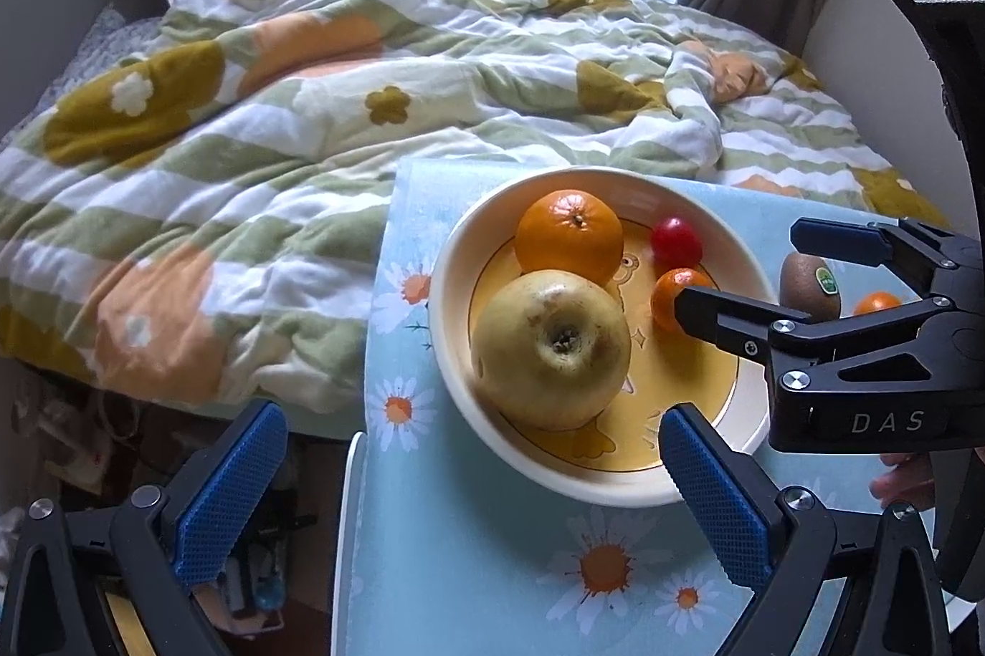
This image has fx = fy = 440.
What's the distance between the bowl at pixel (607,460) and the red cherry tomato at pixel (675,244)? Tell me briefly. Best guess: 13.3 centimeters.
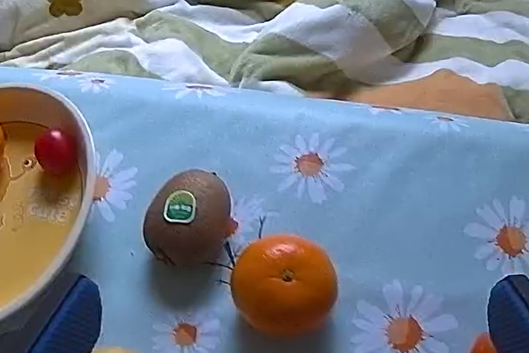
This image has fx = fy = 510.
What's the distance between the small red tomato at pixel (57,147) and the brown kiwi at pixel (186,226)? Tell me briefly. Best guess: 11.9 centimeters.
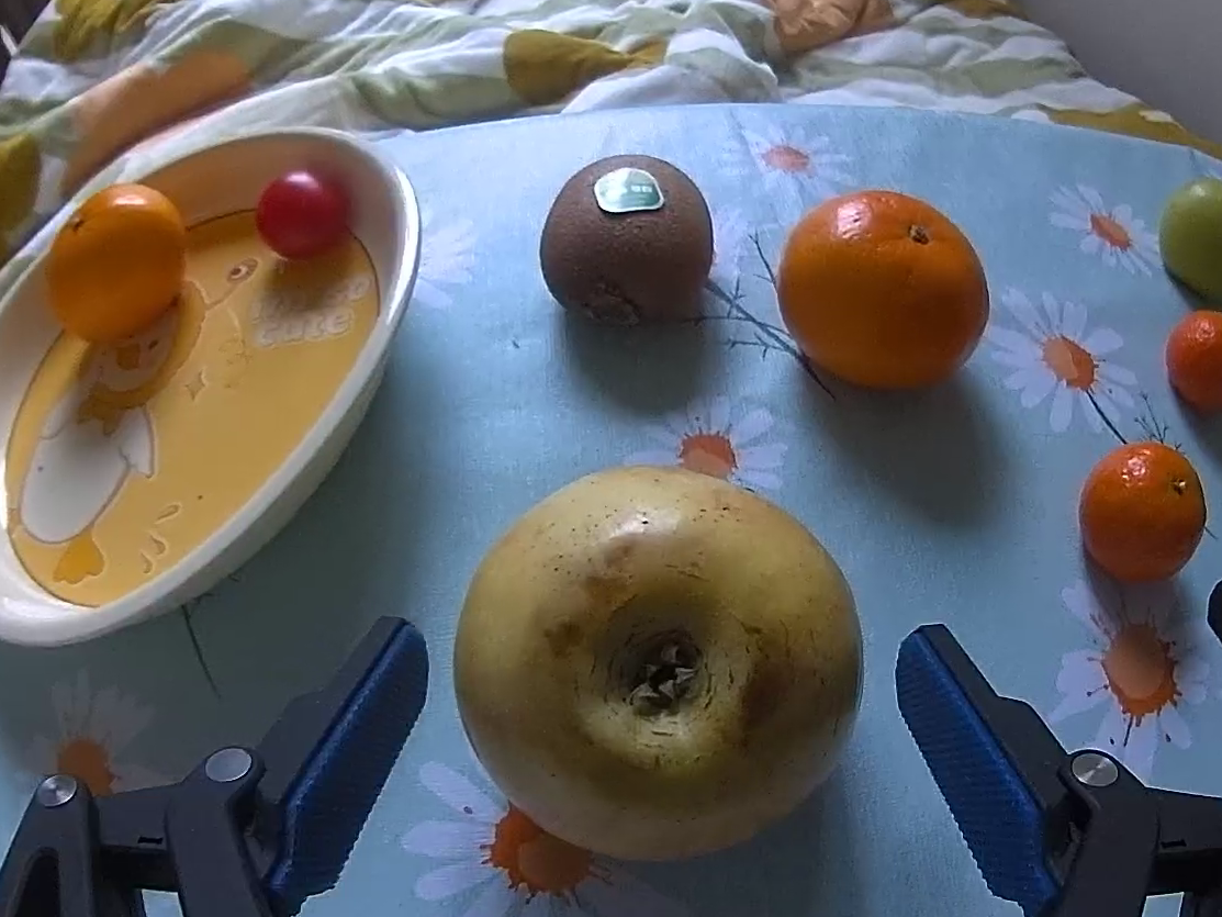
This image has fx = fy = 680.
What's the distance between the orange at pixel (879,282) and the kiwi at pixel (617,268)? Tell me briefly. Best guess: 6.7 centimeters.
